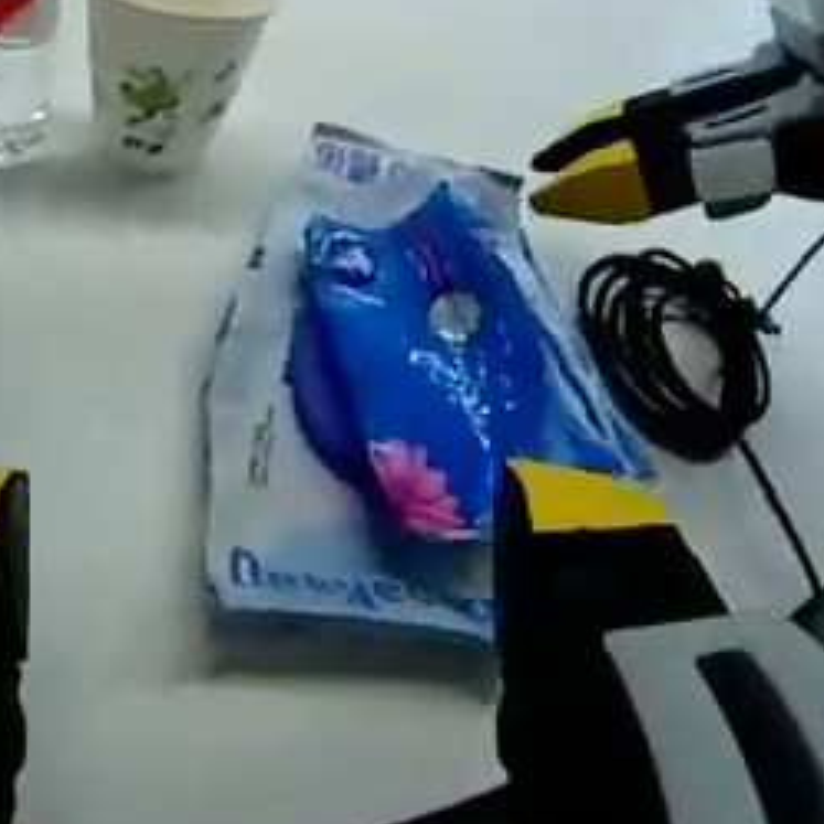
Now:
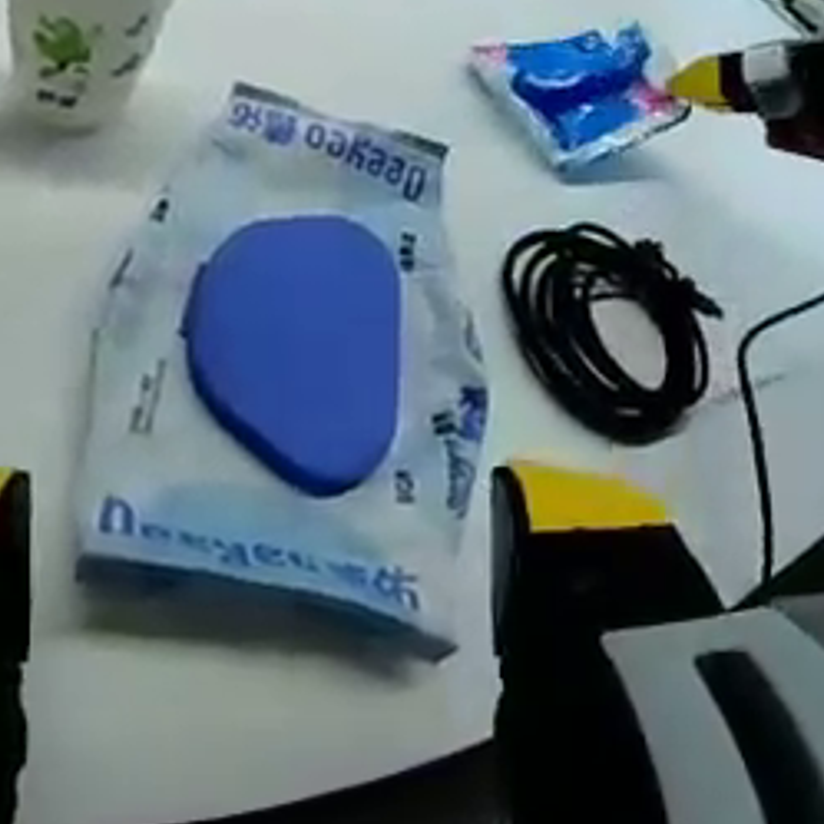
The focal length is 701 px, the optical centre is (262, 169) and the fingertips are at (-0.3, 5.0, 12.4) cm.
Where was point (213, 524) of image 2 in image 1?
[335, 567]
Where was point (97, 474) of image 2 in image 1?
[221, 527]
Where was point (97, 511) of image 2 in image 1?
[226, 563]
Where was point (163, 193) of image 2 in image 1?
[258, 240]
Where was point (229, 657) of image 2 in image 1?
[351, 691]
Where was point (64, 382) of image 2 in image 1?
[174, 434]
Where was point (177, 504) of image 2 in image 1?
[298, 550]
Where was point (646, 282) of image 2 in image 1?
[711, 303]
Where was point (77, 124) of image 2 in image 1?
[161, 168]
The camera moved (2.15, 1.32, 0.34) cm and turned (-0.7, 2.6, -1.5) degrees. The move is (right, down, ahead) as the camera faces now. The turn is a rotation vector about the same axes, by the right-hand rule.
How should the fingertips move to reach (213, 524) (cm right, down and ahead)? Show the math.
In image 1: (335, 567)
Lens distortion: too large to triangulate
Depth ≈ 16.3 cm
Right of the camera ≈ -1.3 cm
Down from the camera ≈ 9.1 cm
Offset = (right, down, depth) − fingertips = (-1.3, 9.1, 16.3) − (-0.3, 5.0, 12.4) = (-1.0, 4.1, 3.9) cm
Between the fingers? no
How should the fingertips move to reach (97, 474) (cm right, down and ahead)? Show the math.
In image 1: (221, 527)
Lens distortion: too large to triangulate
Depth ≈ 16.1 cm
Right of the camera ≈ -4.1 cm
Down from the camera ≈ 7.7 cm
Offset = (right, down, depth) − fingertips = (-4.1, 7.7, 16.1) − (-0.3, 5.0, 12.4) = (-3.8, 2.7, 3.7) cm
Between the fingers? no
